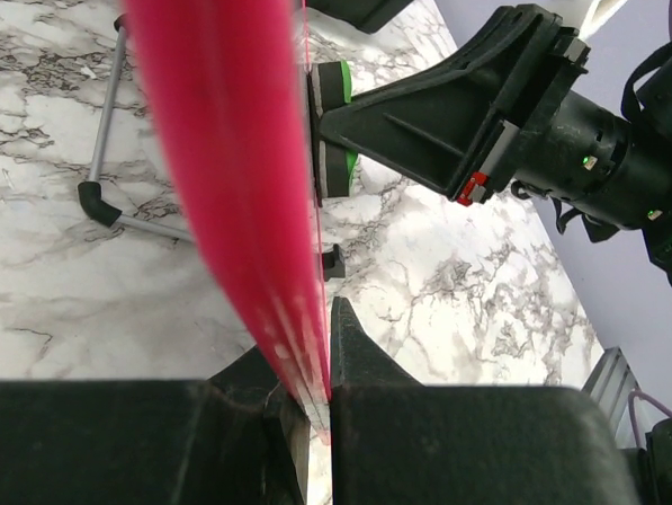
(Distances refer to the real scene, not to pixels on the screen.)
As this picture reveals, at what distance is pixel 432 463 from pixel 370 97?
0.728 ft

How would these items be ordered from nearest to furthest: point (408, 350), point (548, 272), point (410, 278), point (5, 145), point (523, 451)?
point (523, 451), point (5, 145), point (408, 350), point (410, 278), point (548, 272)

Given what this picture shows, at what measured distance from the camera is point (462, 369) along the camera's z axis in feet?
1.327

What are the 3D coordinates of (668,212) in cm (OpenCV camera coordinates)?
(19.3, -2.3, 24.9)

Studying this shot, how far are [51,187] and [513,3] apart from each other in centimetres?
75.6

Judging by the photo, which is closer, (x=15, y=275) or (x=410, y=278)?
(x=15, y=275)

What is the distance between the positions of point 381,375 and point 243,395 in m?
0.028

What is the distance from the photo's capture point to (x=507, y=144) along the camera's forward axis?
0.222 m

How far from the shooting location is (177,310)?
0.244 m

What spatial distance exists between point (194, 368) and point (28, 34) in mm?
207

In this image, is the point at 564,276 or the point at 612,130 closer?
the point at 612,130

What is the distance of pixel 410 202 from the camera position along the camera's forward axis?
45.5cm

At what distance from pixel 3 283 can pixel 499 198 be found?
0.579m

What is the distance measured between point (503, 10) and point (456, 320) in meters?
0.279

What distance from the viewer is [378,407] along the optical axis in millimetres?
34

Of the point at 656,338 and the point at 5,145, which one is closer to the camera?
the point at 5,145

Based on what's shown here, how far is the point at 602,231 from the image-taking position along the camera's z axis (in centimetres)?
27.7

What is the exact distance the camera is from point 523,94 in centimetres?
21.9

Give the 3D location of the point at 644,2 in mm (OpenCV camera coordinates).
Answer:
(431, -348, 600)

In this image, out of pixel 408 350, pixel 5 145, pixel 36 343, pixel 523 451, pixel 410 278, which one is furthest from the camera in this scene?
pixel 410 278

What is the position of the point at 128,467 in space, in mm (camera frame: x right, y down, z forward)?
(-15, 16, 32)

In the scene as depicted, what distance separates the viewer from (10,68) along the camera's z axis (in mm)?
233

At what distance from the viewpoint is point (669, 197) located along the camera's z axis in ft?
0.805
